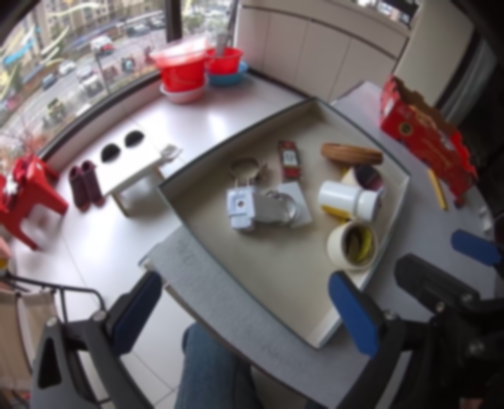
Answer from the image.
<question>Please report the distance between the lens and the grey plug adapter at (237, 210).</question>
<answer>approximately 0.189 metres</answer>
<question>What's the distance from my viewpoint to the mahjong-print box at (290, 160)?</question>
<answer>approximately 0.236 metres</answer>
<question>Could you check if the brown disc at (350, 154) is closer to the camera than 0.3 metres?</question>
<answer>yep</answer>
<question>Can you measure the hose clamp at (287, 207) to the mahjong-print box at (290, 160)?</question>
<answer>approximately 0.067 metres</answer>
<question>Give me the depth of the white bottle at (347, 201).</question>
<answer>approximately 0.177 metres</answer>
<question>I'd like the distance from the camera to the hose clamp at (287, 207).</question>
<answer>approximately 0.201 metres</answer>
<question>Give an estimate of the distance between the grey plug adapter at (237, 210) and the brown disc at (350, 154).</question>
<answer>approximately 0.137 metres</answer>
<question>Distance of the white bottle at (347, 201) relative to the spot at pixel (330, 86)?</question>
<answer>approximately 1.264 metres</answer>
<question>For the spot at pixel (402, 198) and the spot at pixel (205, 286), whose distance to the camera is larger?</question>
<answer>the spot at pixel (402, 198)</answer>
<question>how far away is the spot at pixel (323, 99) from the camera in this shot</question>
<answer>approximately 1.195 metres</answer>
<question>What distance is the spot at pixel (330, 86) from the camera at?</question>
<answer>approximately 1.073 metres</answer>
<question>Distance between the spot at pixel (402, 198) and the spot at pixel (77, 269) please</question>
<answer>approximately 1.097 metres</answer>
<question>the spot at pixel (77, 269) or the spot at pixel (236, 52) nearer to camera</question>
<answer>the spot at pixel (77, 269)</answer>
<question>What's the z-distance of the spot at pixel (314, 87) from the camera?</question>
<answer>approximately 1.162 metres</answer>
